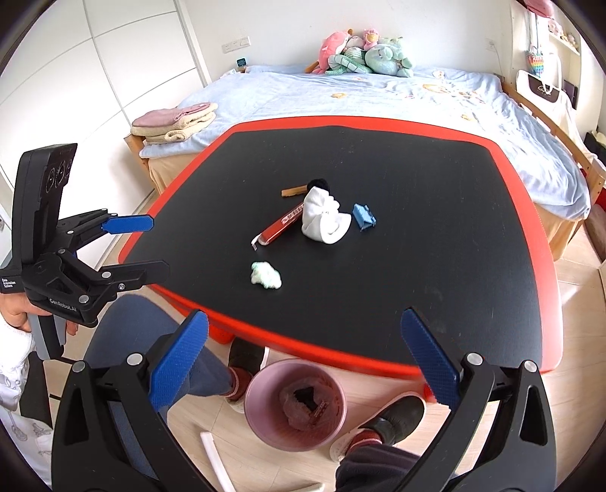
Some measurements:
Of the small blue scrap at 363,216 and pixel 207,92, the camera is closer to the small blue scrap at 363,216.
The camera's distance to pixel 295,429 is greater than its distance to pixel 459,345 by 295mm.
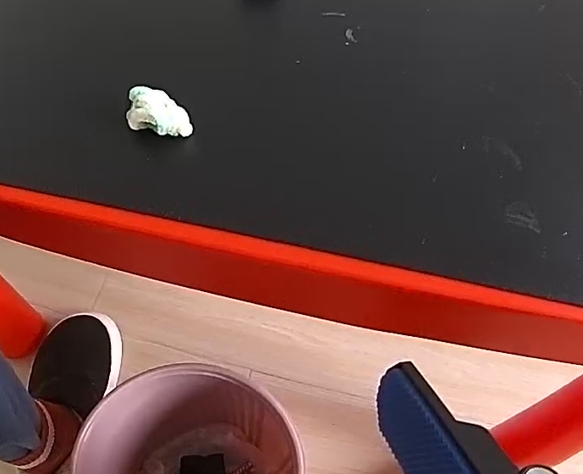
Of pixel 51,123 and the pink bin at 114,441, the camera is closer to pixel 51,123.
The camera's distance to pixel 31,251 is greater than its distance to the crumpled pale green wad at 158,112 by 501mm.
